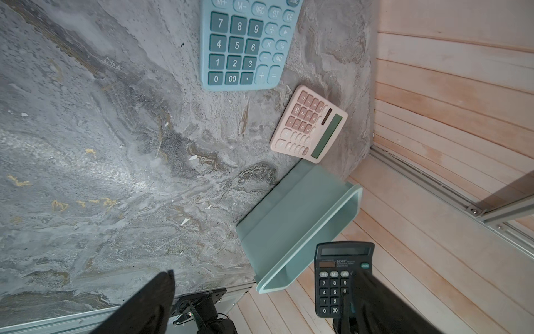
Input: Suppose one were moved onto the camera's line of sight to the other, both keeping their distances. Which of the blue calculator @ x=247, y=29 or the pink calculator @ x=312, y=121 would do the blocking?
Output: The blue calculator.
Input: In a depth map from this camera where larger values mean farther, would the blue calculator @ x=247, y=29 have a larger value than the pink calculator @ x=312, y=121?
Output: No.
